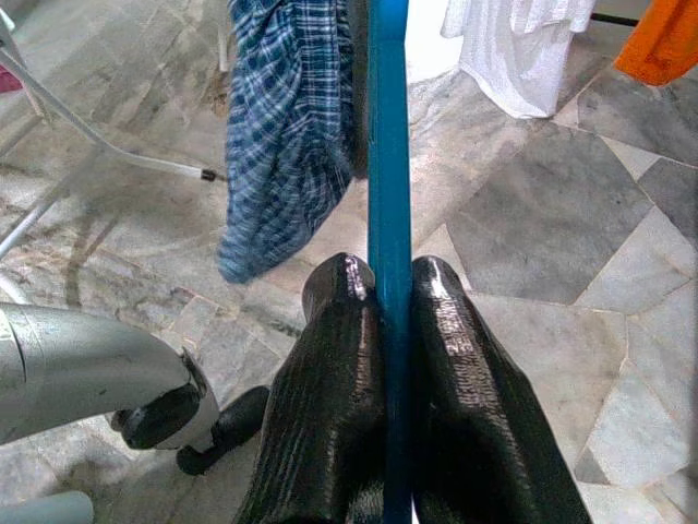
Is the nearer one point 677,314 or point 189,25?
point 677,314

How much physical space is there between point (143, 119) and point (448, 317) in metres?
1.343

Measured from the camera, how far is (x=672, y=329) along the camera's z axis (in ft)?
2.639

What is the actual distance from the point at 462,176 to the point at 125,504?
2.999 feet

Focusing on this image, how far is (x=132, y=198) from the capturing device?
42.24 inches

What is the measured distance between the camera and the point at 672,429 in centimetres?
72.6

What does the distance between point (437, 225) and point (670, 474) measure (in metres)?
0.573

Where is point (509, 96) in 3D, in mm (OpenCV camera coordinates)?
(384, -388, 1067)

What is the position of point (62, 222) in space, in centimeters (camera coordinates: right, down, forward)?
(-69.2, -8.4, 105.7)

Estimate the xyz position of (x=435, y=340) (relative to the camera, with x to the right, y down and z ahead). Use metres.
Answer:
(0.013, 0.013, 0.067)

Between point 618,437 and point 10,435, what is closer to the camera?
point 10,435

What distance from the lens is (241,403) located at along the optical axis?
765 millimetres

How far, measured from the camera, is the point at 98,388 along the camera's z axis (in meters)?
0.335

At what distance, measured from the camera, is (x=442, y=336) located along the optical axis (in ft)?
0.221

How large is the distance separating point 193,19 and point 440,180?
1.019m

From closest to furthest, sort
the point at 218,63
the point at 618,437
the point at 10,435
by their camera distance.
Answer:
the point at 10,435
the point at 618,437
the point at 218,63

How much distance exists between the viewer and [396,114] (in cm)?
10.1

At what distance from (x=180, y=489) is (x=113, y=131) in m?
0.937

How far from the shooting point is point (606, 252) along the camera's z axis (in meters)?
0.883

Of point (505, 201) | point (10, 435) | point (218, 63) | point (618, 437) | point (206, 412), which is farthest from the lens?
point (218, 63)

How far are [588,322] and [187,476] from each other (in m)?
0.769

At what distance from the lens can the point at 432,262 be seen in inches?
3.37
